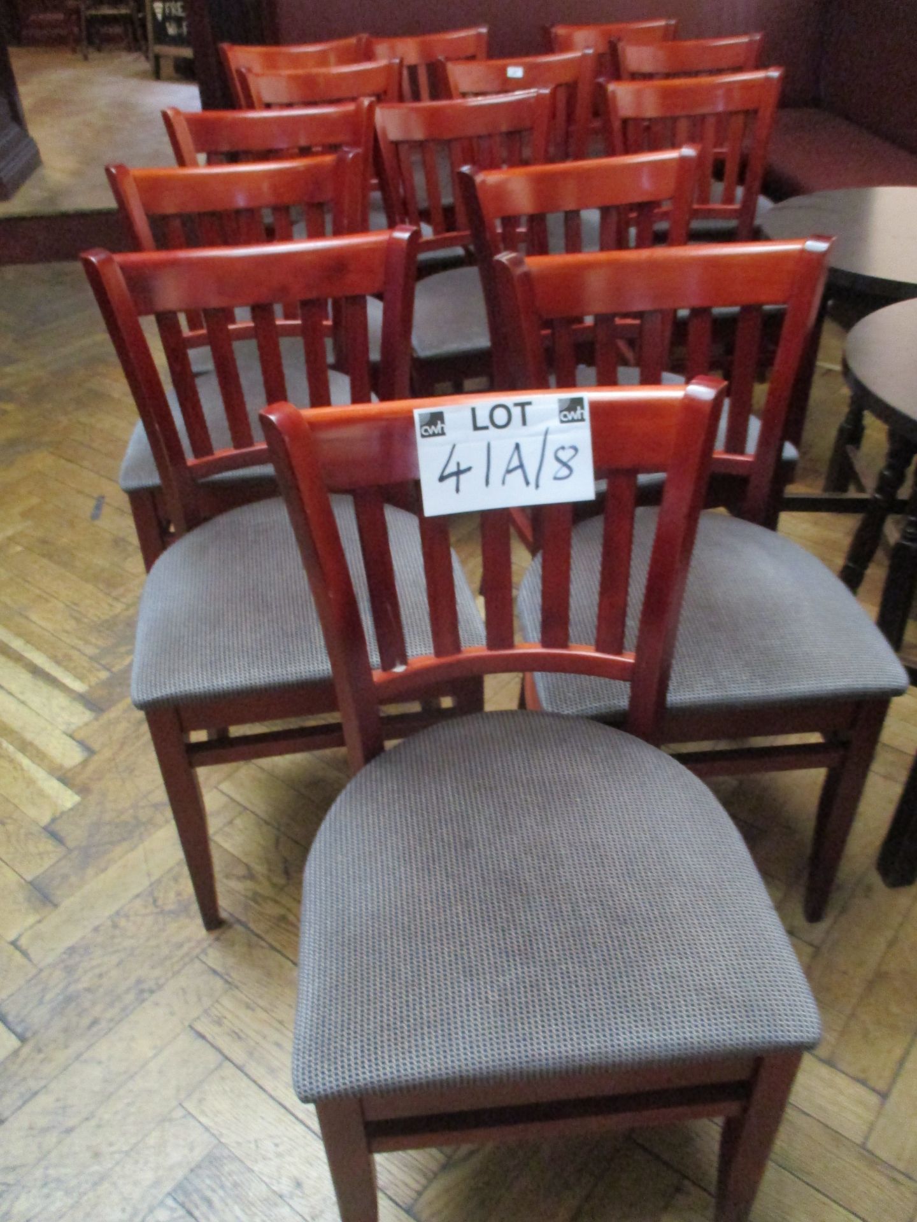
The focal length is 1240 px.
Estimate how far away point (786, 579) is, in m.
1.551
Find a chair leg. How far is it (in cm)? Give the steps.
Position in the image: (186, 809)
Endpoints: (162, 709), (215, 927)
Size in pixels = sqrt((215 - 162)^2 + (927 - 709)^2) = 224 px
Actual size ≈ 28.5 cm
Depth = focal length * actual size / size in pixels = 1240 * 28.5 / 224 = 157.8 cm
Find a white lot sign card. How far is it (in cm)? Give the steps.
Position in the image: (505, 454)
Endpoints: (418, 462), (591, 445)
Size in pixels = sqrt((591 - 418)^2 + (462 - 445)^2) = 174 px
Actual size ≈ 16.6 cm
Depth = focal length * actual size / size in pixels = 1240 * 16.6 / 174 = 118.3 cm
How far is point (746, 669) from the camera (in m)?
1.424
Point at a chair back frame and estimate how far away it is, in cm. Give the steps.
Position in the image: (394, 459)
Endpoints: (305, 569), (695, 533)
Size in pixels = sqrt((695 - 305)^2 + (569 - 533)^2) = 392 px
Actual size ≈ 39.1 cm
Depth = focal length * actual size / size in pixels = 1240 * 39.1 / 392 = 123.7 cm
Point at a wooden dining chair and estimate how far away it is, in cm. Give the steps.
Position in the image: (249, 552)
Endpoints: (215, 924), (264, 249)
Size in pixels = sqrt((264 - 215)^2 + (924 - 249)^2) = 677 px
Actual size ≈ 84.3 cm
Depth = focal length * actual size / size in pixels = 1240 * 84.3 / 677 = 154.4 cm
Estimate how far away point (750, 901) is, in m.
1.187
